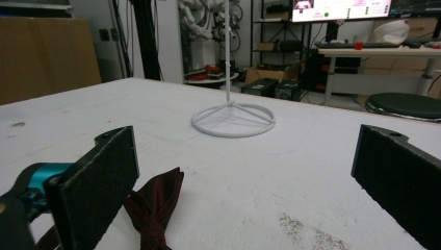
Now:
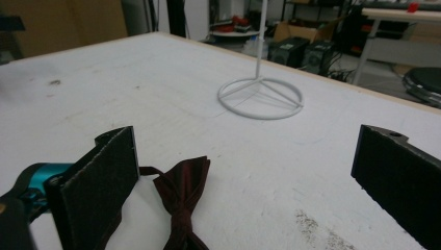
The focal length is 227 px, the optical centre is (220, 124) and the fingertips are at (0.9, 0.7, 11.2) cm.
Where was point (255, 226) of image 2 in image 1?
[236, 235]
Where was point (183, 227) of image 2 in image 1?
[154, 239]
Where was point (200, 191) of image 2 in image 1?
[173, 202]
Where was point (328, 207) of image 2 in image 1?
[311, 207]
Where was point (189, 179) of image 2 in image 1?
[161, 193]
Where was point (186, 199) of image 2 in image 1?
[158, 212]
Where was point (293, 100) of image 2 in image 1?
[265, 118]
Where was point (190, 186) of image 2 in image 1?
[163, 199]
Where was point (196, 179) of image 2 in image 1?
[168, 192]
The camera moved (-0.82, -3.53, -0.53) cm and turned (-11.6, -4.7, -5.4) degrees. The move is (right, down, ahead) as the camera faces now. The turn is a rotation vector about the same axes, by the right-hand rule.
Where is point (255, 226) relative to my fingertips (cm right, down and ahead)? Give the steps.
In image 1: (236, 235)
Lens distortion: small
With the camera's turn undone = (236, 235) rotated by (11.6, 4.7, 5.4) degrees = (245, 185)
Shift in y = 185 - 226 = -41 px
Pixels from centre = 185 - 124 = 61 px
Depth = (focal length * move down - pixels from centre * move ahead) / shift = (227 * (-3.53) - 61 * (-0.53)) / (-41) = (-801.31 - (-32.33)) / (-41) = -768.98 / (-41) = 18.8 cm
Right of the camera = (x - centre x) * depth / focal length = (255 - 220) * 18.8 / 227 = 2.9 cm
Down from the camera = (y - centre y) * depth / focal length = (226 - 124) * 18.8 / 227 = 8.4 cm
From the fingertips = (right, down, depth) - fingertips = (2.9, 8.4, 18.8) - (0.9, 0.7, 11.2) = (2.0, 7.7, 7.6) cm
Between the fingers? no
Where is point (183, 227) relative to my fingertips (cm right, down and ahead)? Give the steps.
In image 1: (154, 239)
Lens distortion: small
With the camera's turn undone = (154, 239) rotated by (11.6, 4.7, 5.4) degrees = (170, 179)
Shift in y = 179 - 227 = -48 px
Pixels from centre = 179 - 124 = 55 px
Depth = (focal length * move down - pixels from centre * move ahead) / shift = (227 * (-3.53) - 55 * (-0.53)) / (-48) = (-801.31 - (-29.15)) / (-48) = -772.16 / (-48) = 16.1 cm
Right of the camera = (x - centre x) * depth / focal length = (183 - 220) * 16.1 / 227 = -2.6 cm
Down from the camera = (y - centre y) * depth / focal length = (227 - 124) * 16.1 / 227 = 7.3 cm
From the fingertips = (right, down, depth) - fingertips = (-2.6, 7.3, 16.1) - (0.9, 0.7, 11.2) = (-3.5, 6.6, 4.9) cm
Between the fingers? no
